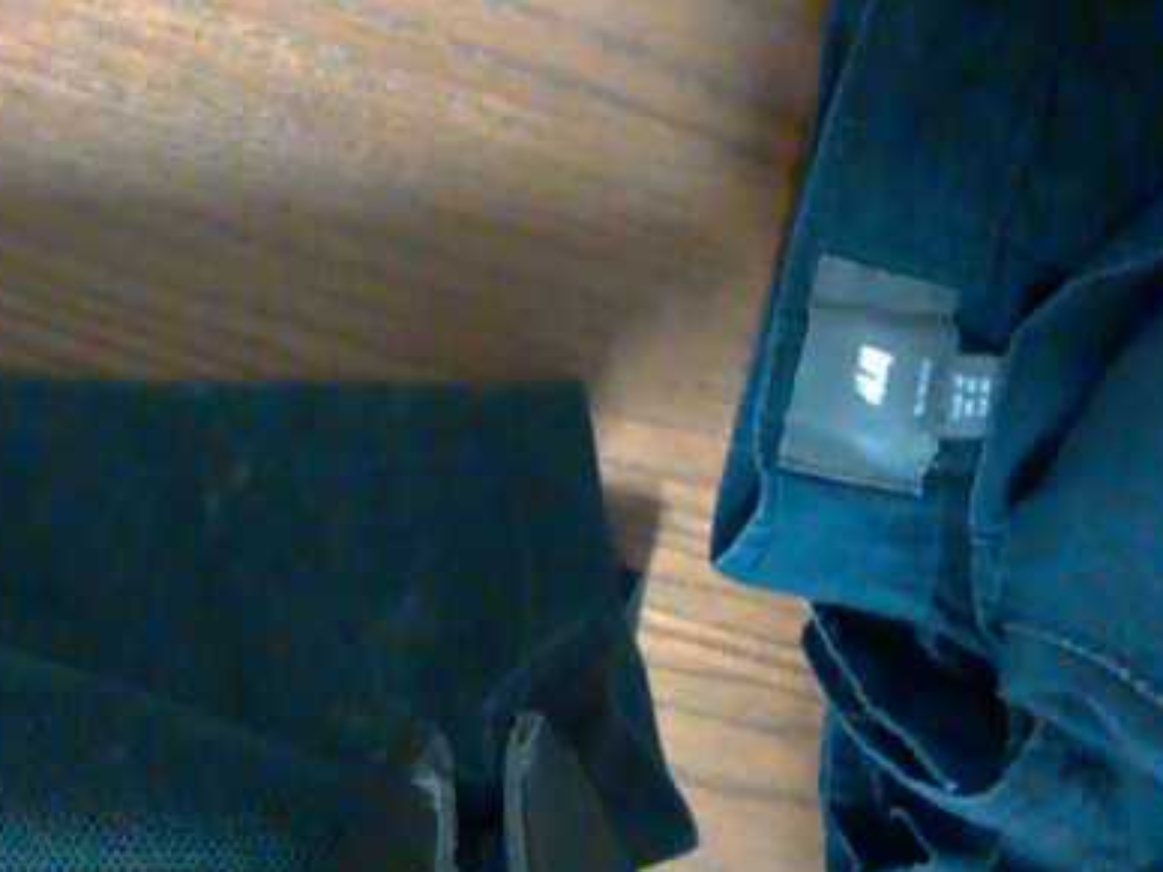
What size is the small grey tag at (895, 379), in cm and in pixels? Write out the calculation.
True span ≈ 4.0 cm
Edges: (873, 488), (916, 279)
Span in pixels = √((916 − 873)² + (488 − 279)²) = 213 px
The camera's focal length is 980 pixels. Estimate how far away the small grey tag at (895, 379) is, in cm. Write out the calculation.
Distance = focal length × true span ÷ span in pixels = 980 × 4.0 ÷ 213 = 18.4 cm
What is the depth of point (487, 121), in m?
0.216
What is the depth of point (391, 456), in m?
0.223
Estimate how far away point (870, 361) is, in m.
0.183
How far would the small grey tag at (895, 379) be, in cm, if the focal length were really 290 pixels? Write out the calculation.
Distance = focal length × true span ÷ span in pixels = 290 × 4.0 ÷ 213 = 5.4 cm
